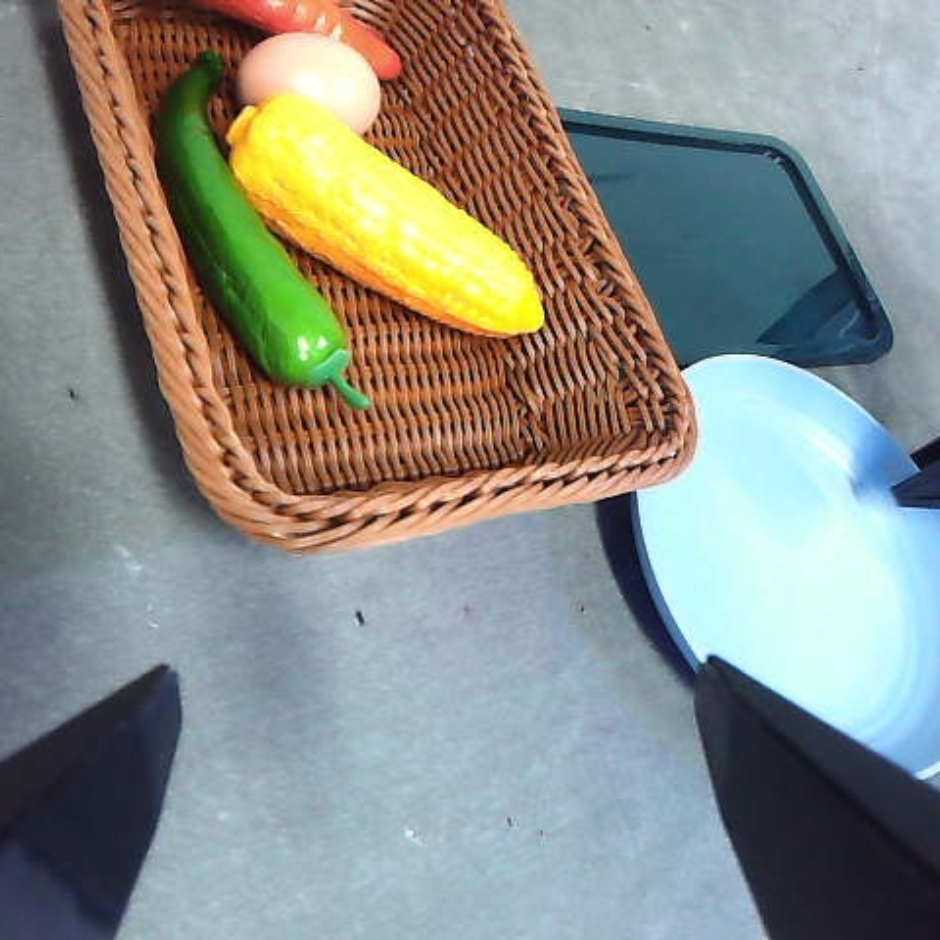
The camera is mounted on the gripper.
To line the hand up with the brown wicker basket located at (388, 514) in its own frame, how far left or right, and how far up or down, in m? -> The alignment correction needed for the brown wicker basket located at (388, 514) in the tool frame is 0.017 meters to the left and 0.033 meters down.
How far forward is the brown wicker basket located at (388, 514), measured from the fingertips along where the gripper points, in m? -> Around 0.137 meters forward.
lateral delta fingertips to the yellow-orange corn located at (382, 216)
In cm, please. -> For the yellow-orange corn located at (382, 216): 2.3 centimeters to the left.
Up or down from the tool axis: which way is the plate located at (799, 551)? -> For pointing at the plate located at (799, 551), the required vertical shift in the end effector's frame is down.
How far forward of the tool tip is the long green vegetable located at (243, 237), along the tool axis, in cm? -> Around 21.3 centimeters to go.
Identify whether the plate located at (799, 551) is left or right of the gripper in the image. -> For the plate located at (799, 551), it's right.
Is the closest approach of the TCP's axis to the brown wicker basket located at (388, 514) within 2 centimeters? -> No
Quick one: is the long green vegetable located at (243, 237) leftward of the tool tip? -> Yes
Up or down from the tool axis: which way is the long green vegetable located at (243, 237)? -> In the tool frame, pointing straight at the long green vegetable located at (243, 237) requires the gripper to move up.
